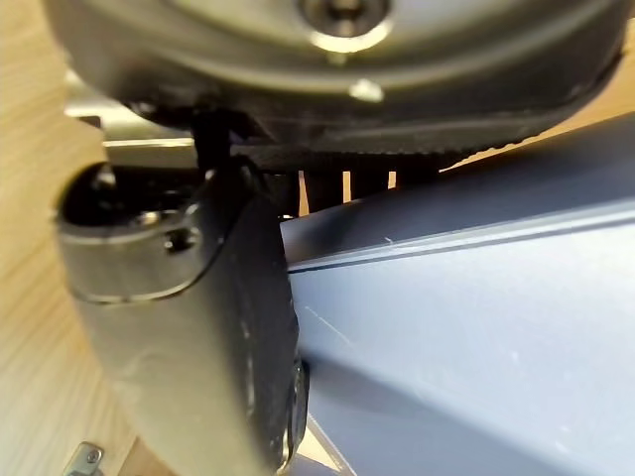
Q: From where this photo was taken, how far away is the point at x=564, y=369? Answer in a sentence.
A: I'd say 73mm.
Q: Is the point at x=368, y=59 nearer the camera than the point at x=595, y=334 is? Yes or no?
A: Yes.
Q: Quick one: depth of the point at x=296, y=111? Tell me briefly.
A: Maybe 49mm.
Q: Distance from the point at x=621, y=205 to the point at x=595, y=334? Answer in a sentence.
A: I get 30mm.
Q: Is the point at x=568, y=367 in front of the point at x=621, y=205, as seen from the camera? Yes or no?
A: No.
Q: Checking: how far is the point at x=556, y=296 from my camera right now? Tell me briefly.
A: Somewhere near 63mm.
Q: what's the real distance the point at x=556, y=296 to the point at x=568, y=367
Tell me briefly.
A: 23mm
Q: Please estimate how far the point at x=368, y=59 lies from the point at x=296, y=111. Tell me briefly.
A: Approximately 14mm.
